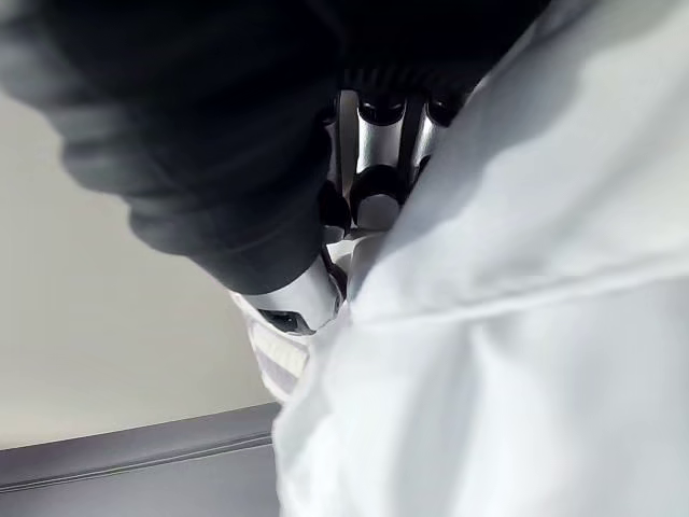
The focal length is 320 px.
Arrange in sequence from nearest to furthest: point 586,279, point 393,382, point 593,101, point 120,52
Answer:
1. point 120,52
2. point 593,101
3. point 586,279
4. point 393,382

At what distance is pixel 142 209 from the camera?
61mm

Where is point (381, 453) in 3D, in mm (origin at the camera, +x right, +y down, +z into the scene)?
(17, 67, 118)

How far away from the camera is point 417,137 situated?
0.09 meters

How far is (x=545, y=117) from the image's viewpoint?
0.223ft

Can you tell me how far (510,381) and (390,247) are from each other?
5.6 cm

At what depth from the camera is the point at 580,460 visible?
0.289 ft

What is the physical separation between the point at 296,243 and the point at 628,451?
0.330 feet

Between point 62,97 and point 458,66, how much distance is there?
0.220 feet

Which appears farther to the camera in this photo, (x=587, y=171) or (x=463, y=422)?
(x=463, y=422)

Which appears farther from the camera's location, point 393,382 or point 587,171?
point 393,382

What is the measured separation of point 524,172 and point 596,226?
0.02 meters

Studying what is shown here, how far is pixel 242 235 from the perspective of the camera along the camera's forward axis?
0.223 ft

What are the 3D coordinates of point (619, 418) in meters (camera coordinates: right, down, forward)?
(0.075, 0.039, 0.085)

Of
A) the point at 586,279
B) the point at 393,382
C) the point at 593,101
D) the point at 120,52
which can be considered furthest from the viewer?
the point at 393,382

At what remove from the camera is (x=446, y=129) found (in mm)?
85

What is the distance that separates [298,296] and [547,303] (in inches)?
2.89

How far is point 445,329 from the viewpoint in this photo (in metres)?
0.11

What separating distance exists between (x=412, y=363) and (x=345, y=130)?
0.08 m

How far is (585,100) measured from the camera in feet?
0.21

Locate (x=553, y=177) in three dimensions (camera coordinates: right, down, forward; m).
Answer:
(0.049, -0.021, 0.073)

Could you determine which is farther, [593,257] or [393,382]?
[393,382]

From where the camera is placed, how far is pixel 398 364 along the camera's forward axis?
0.12 meters
